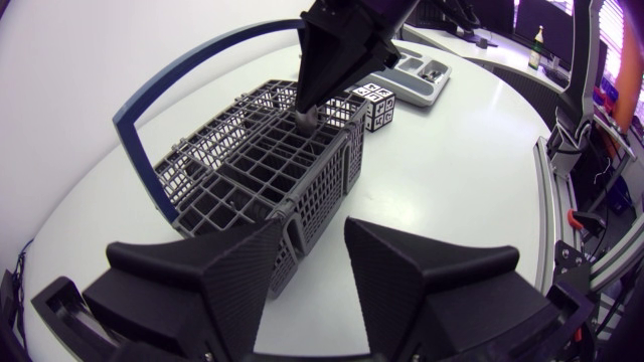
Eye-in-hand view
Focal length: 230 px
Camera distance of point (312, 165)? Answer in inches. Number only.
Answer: 6.9
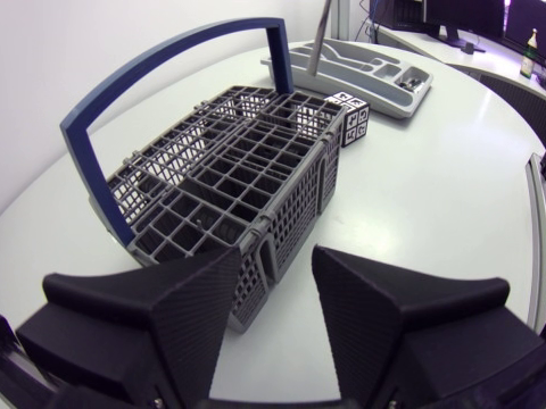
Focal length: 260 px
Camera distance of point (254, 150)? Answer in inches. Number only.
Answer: 7.9
